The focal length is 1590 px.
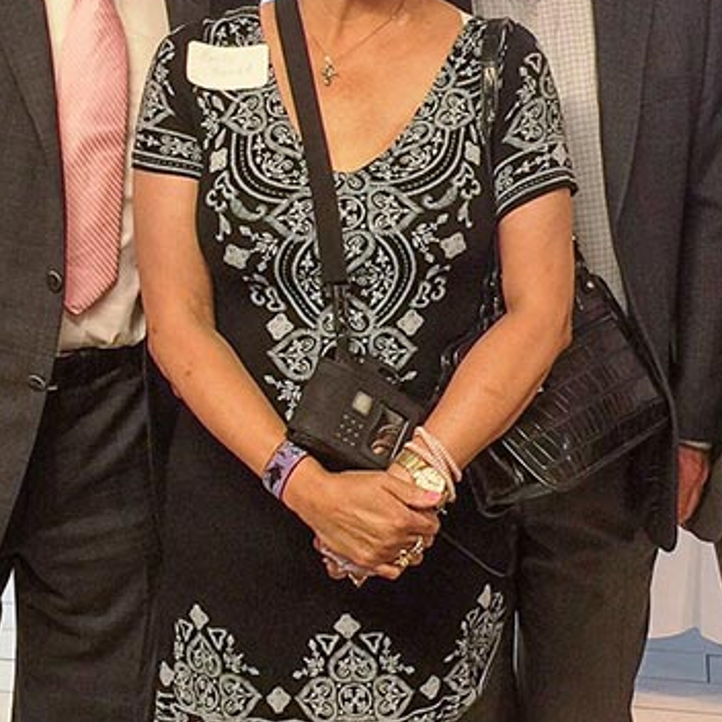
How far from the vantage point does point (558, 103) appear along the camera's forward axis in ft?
6.14

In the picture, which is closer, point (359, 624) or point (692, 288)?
point (359, 624)

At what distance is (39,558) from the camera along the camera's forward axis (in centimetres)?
205

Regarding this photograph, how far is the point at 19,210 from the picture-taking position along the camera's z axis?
1897 millimetres

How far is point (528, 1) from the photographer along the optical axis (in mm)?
2103

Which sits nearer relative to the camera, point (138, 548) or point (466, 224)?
point (466, 224)

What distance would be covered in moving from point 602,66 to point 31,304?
0.78m

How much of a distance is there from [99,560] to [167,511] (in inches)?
12.1

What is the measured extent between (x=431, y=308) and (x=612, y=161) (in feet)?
1.50

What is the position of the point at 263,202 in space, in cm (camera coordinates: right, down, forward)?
(-10, -17, 168)

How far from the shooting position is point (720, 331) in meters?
2.10

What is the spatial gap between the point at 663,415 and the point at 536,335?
33cm

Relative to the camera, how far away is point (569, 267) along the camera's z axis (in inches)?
69.3

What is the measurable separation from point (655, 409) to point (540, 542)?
0.28 metres

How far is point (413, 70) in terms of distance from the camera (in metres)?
1.74

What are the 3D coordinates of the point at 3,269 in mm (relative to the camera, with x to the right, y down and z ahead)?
(-424, -109, 1905)

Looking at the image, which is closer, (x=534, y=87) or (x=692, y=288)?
(x=534, y=87)

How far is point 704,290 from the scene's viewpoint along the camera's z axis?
6.87ft

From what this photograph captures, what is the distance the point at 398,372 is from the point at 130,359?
17.7 inches

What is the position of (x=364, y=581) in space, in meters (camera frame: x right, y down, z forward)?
(0.00, 0.24, 1.75)

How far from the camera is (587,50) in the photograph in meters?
2.07
